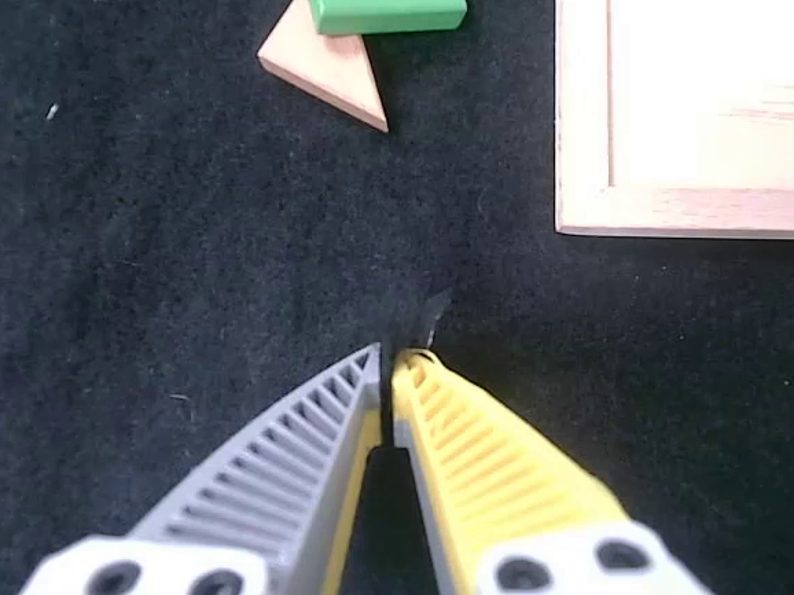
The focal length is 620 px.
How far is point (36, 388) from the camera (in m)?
0.141
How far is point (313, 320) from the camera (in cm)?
14.0
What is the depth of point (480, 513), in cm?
8.5
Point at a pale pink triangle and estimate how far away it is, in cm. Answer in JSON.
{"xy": [330, 73], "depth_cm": 13.9}
